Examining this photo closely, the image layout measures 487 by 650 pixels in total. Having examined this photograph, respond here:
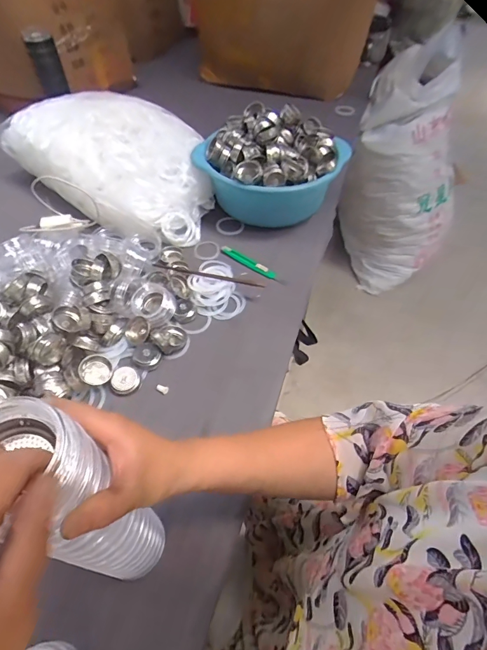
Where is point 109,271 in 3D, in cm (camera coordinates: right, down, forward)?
(-21.6, -8.6, 59.1)

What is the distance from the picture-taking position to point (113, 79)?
1.131 meters

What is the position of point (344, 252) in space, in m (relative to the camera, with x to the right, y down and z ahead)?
(0.460, -0.329, 1.670)

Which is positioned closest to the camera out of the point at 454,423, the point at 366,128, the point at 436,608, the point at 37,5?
the point at 436,608

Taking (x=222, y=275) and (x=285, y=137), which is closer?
(x=222, y=275)

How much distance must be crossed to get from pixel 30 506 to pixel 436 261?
5.790 feet

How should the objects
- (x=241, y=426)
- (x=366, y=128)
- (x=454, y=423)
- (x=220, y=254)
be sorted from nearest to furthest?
(x=454, y=423) < (x=241, y=426) < (x=220, y=254) < (x=366, y=128)

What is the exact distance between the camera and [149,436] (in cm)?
27.4

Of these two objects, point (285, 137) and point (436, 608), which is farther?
point (285, 137)

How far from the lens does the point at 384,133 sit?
47.15 inches

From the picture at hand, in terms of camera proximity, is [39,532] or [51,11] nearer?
[39,532]

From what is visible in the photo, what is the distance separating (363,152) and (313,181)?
2.383ft

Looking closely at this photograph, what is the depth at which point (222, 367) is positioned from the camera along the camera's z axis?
1.876ft

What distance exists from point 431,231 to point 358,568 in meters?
1.494

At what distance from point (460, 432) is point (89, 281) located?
50.0 cm

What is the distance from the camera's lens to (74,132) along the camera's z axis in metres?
0.703

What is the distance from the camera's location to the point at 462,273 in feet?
5.257

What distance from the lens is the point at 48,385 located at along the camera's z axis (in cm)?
48.5

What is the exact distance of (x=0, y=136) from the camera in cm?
78.0

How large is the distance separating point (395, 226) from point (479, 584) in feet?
4.746

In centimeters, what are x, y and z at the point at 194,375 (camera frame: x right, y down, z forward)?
(-7.6, 7.8, 56.7)

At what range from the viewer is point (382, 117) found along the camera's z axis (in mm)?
1191

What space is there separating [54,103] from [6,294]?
0.478 meters
